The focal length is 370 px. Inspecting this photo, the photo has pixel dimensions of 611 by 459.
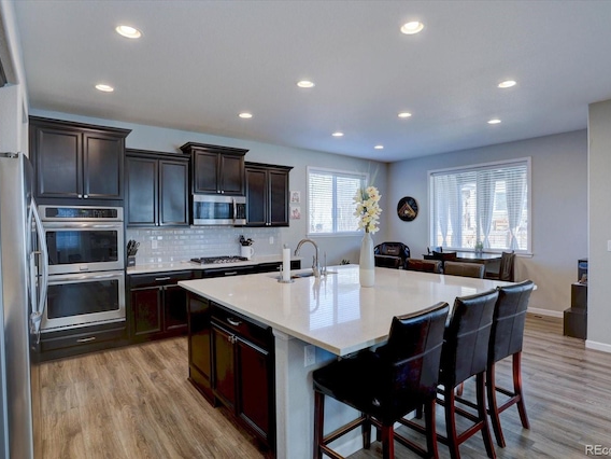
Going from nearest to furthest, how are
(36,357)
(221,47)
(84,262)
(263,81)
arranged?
(36,357), (221,47), (263,81), (84,262)

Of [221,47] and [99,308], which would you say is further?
[99,308]

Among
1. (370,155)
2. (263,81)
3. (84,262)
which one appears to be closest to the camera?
(263,81)

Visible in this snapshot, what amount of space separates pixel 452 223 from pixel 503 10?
16.0ft

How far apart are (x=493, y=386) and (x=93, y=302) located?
12.7 feet

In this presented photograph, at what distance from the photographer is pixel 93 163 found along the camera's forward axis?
3.98 meters

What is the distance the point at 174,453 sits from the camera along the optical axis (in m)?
2.27

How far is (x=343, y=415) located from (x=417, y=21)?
8.13 feet

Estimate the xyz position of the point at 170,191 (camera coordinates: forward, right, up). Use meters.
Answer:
(4.66, -1.71, 0.48)

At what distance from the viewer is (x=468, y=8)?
2.15 metres

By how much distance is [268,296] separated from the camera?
2.46 meters

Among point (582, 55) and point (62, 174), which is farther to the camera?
point (62, 174)

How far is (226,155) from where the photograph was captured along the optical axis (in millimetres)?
5033

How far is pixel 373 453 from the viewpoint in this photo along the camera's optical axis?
2.25 m

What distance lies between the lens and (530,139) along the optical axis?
18.3 feet

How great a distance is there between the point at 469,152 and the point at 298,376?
571cm

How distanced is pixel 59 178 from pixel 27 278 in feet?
8.20

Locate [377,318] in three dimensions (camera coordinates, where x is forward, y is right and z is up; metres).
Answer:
(1.95, 0.38, -0.48)

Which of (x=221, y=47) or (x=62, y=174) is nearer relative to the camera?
(x=221, y=47)

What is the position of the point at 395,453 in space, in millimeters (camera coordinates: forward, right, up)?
(2255, 559, -1384)

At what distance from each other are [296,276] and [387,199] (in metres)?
4.86

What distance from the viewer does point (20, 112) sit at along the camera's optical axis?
9.14 ft

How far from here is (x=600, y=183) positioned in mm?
3885
